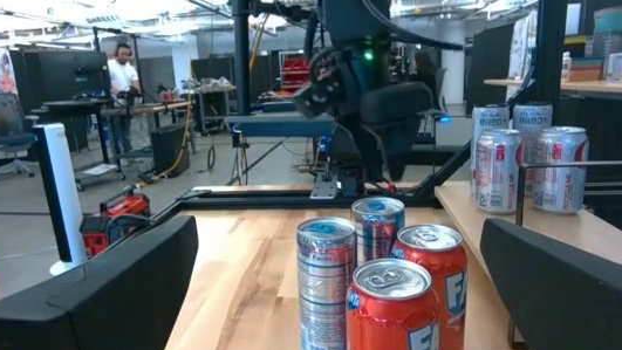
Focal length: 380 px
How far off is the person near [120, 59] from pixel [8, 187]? Approx. 1.97 m.
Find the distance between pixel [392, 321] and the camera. Approx. 0.24 m.
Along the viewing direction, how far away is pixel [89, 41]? Approx. 5.09 m.
